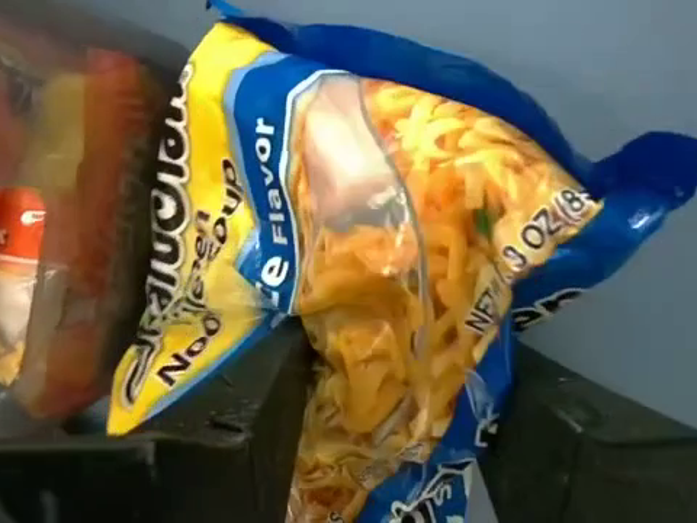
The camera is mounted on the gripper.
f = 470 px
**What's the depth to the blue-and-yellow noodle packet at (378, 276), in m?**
Roughly 0.078 m from the viewpoint.

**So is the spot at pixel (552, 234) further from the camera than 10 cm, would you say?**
No

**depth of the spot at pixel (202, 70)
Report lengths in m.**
It's about 0.094 m away.

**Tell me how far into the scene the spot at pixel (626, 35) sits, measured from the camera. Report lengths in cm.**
It's roughly 9.2 cm from the lens.

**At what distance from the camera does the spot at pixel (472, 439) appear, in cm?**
I'd say 8.3 cm.

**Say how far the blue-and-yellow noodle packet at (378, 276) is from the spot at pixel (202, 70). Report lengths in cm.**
Straight line: 5.5 cm.

